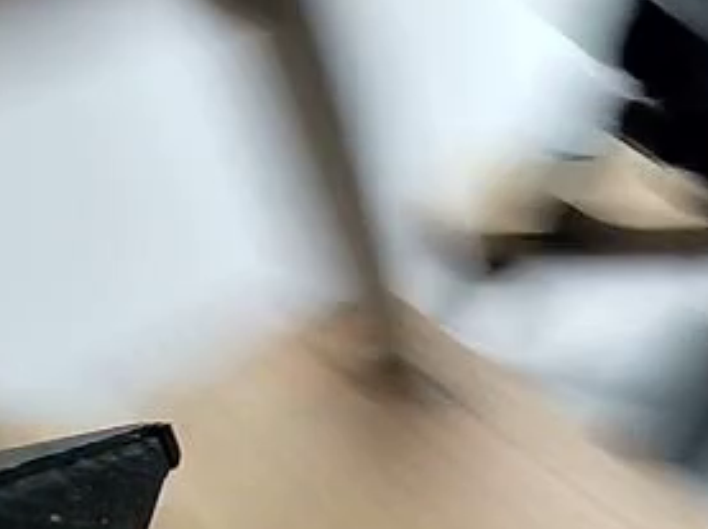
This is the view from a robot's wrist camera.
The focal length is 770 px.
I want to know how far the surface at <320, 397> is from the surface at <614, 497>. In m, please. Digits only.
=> 0.087
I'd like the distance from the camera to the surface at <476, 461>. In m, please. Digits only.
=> 0.189
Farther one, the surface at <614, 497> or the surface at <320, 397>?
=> surface at <320, 397>
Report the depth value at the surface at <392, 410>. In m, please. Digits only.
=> 0.210
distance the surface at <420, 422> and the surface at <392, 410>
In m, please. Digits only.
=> 0.009
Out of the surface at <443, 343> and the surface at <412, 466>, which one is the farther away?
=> surface at <443, 343>
